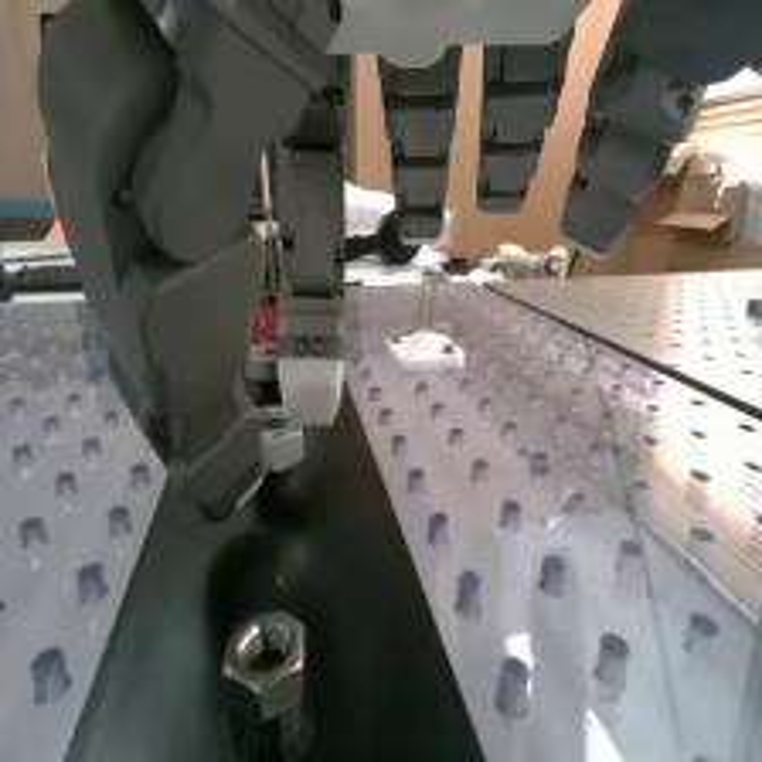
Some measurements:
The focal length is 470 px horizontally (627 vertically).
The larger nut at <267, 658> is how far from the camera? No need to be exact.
~3 in
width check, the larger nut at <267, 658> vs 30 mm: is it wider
No
